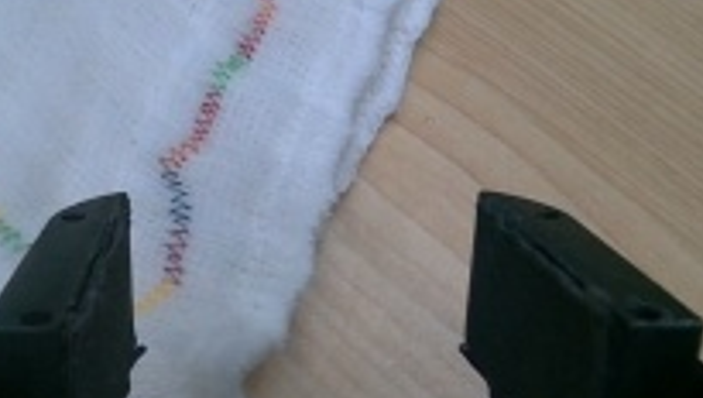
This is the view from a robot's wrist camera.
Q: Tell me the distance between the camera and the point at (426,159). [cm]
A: 18.0 cm
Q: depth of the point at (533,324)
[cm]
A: 8.4 cm
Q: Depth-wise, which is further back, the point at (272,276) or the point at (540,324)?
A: the point at (272,276)
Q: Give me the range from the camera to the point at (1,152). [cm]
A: 15.4 cm
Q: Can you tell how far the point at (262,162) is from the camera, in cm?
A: 16.3 cm
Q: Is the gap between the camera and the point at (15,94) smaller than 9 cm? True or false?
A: false
